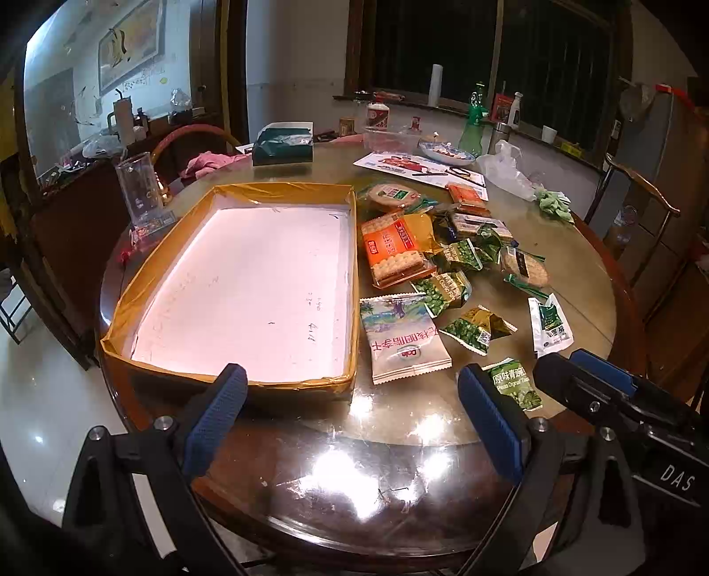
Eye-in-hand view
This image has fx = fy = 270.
quick one: does the white Dole pouch move right or left to get to the green tissue box near 284,144?
=> left
For the green tissue box near 284,144 to end up at the plastic bag near 508,171, does it shift right or left?
=> right
Versus the green tissue box near 284,144, is the green bottle further right or further left in the image?
=> right
Going from the green bottle near 472,129 to the orange cracker pack near 392,253, what are the camera-frame left/right, up/down and forward/back distances? Report lengths in metres. Positive means left and up and forward.
=> 0.384, -0.539, -0.483
